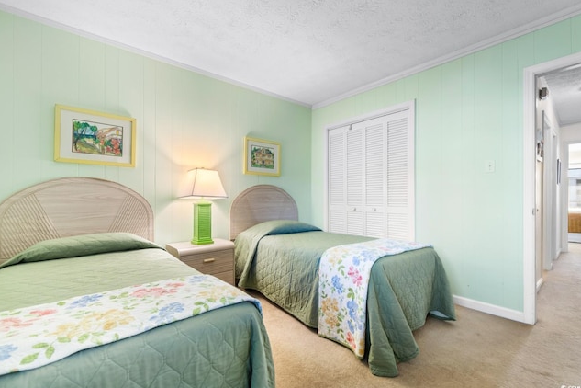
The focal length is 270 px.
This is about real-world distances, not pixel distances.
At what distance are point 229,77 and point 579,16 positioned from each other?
10.0 feet

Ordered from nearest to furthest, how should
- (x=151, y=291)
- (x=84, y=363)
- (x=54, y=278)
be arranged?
(x=84, y=363) → (x=151, y=291) → (x=54, y=278)

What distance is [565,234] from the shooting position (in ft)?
16.5

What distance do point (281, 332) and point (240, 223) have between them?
56.6 inches

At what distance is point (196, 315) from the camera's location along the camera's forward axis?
996 mm

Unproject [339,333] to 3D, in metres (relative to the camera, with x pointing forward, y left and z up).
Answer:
(1.90, -0.34, -0.97)

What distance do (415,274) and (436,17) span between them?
1.98 meters

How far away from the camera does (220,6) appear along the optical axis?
200 centimetres

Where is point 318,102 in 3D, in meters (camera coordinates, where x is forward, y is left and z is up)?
(4.01, -0.42, 1.34)

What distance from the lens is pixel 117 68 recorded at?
2467mm

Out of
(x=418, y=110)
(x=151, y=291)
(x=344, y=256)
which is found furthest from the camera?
(x=418, y=110)

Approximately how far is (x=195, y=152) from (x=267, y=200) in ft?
3.52

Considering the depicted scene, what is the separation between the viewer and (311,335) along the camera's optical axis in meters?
2.06

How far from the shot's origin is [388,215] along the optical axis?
126 inches

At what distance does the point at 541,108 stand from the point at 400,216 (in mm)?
1955

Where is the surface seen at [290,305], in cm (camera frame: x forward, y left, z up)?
(232, 0, -95)

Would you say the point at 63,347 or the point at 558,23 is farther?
the point at 558,23

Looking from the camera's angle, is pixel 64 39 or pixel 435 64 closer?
pixel 64 39

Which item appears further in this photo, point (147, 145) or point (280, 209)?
point (280, 209)

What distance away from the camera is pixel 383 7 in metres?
2.02

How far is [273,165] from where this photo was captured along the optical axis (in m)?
3.61

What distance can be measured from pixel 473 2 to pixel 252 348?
8.53 ft

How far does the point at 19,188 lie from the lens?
204 cm
